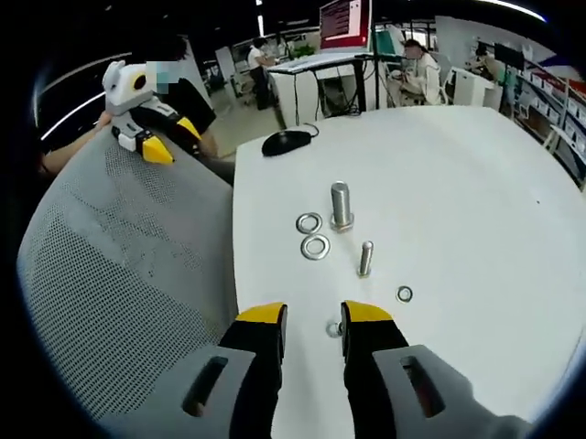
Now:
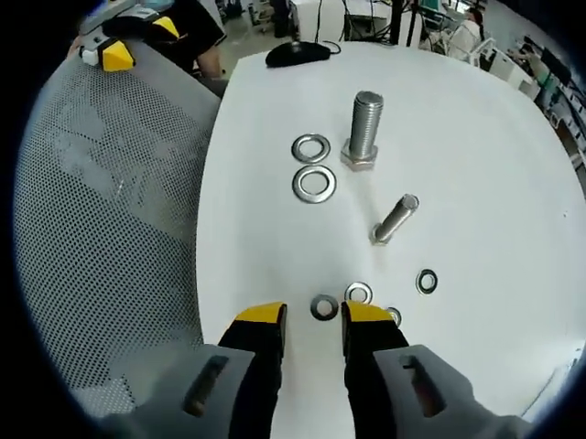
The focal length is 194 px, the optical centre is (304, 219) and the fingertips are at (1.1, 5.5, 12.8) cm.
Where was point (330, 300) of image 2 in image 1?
[337, 322]
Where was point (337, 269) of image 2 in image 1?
[338, 298]
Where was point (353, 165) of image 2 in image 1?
[339, 230]
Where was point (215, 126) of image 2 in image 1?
[234, 214]
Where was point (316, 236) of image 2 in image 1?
[321, 280]
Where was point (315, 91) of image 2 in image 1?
[304, 176]
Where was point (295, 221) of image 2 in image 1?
[306, 273]
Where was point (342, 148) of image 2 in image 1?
[330, 220]
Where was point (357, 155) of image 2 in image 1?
[340, 223]
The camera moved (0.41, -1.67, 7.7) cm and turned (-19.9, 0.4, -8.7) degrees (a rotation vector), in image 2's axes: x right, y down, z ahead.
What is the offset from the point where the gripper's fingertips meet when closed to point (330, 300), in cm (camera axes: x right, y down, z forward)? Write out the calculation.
In image 1: (337, 322)
Lens distortion: too large to triangulate
Depth ≈ 12.6 cm
Right of the camera ≈ 1.8 cm
Down from the camera ≈ 5.7 cm
From the fingertips = (right, down, depth) − fingertips = (1.8, 5.7, 12.6) − (1.1, 5.5, 12.8) = (0.7, 0.2, -0.2) cm
Between the fingers? yes
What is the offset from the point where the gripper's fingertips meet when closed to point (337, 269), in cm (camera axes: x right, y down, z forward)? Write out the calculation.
In image 1: (338, 298)
Lens distortion: too large to triangulate
Depth ≈ 13.4 cm
Right of the camera ≈ 2.4 cm
Down from the camera ≈ 3.6 cm
From the fingertips = (right, down, depth) − fingertips = (2.4, 3.6, 13.4) − (1.1, 5.5, 12.8) = (1.3, -1.9, 0.6) cm
Between the fingers? no
